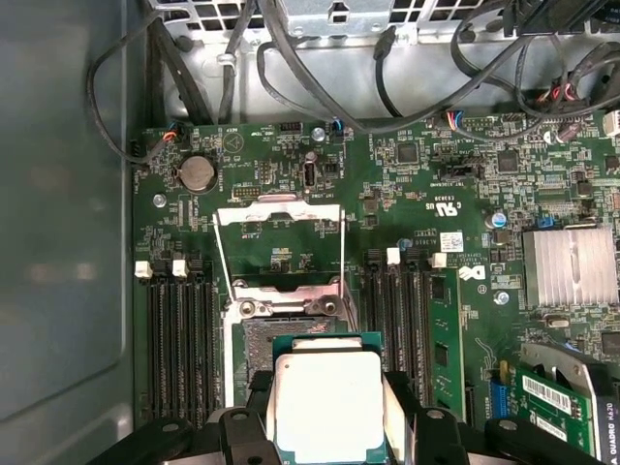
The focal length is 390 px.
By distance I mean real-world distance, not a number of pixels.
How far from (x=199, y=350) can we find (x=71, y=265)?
0.082 m

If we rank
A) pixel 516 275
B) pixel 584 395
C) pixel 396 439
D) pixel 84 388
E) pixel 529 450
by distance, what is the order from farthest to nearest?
1. pixel 516 275
2. pixel 84 388
3. pixel 584 395
4. pixel 396 439
5. pixel 529 450

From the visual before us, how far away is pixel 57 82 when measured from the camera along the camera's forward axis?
6.51 inches

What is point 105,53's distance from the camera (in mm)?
196

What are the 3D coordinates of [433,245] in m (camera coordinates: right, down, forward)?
(0.072, 0.005, 0.221)

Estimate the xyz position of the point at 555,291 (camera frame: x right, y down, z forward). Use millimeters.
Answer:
(134, 29, 206)

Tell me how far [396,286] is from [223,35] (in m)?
0.188

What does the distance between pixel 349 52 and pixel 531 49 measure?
0.112 m

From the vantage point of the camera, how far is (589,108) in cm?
19.7

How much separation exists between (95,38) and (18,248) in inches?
4.73

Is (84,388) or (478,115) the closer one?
(84,388)

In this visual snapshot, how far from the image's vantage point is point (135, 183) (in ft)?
0.742

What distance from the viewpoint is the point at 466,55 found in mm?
242

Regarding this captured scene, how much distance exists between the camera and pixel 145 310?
8.61 inches

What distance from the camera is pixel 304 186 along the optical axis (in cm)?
22.4

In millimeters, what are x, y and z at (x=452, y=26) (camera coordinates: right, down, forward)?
(92, -133, 241)

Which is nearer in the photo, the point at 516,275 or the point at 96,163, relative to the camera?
the point at 96,163

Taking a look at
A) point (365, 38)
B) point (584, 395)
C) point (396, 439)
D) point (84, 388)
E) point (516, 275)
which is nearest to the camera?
point (396, 439)

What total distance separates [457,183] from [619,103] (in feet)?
0.347

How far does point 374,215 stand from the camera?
22.2 centimetres

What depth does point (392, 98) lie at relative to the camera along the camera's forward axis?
0.239 metres

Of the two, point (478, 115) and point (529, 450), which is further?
point (478, 115)

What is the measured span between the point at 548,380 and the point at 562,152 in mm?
132
